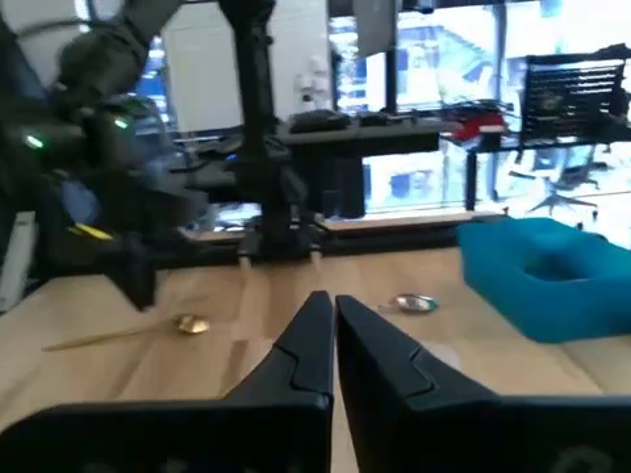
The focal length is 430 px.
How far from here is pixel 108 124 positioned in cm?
39.4

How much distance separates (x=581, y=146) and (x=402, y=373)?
8.401 ft

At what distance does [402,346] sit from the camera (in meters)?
0.075

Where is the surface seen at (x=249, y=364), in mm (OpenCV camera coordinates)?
(-64, 123, 407)

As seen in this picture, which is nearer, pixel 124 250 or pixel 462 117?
pixel 124 250

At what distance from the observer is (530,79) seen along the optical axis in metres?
2.017

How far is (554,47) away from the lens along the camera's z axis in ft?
10.510

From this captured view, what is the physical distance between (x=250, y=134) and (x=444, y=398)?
578 millimetres

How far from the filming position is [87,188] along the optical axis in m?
0.419

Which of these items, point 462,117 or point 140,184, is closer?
point 140,184

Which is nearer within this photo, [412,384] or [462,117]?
[412,384]

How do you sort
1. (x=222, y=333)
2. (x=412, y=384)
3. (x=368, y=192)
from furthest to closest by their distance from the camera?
(x=368, y=192) → (x=222, y=333) → (x=412, y=384)

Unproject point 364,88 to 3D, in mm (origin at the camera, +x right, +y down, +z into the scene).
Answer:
(359, -1088, 3143)

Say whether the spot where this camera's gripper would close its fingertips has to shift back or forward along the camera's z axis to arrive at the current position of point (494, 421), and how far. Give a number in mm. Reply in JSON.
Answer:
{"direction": "back", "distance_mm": 71}

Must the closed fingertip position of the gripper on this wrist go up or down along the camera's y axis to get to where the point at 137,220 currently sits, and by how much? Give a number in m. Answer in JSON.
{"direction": "up", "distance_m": 0.035}

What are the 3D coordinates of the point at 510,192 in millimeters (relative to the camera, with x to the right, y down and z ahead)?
(1551, -351, 3434)

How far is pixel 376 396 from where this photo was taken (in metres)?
0.069

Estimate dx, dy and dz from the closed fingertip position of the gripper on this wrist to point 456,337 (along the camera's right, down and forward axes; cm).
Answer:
(13.4, 8.2, 32.1)

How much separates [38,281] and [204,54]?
8.823ft

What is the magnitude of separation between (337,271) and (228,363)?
239mm

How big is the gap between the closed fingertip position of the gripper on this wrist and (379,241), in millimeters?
570

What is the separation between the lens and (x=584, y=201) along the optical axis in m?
3.259

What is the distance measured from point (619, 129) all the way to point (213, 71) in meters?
2.456

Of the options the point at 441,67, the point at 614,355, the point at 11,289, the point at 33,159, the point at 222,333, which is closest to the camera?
the point at 33,159

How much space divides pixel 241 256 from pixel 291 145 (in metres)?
0.444

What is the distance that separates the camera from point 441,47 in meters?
3.216

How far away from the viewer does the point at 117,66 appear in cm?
39.1
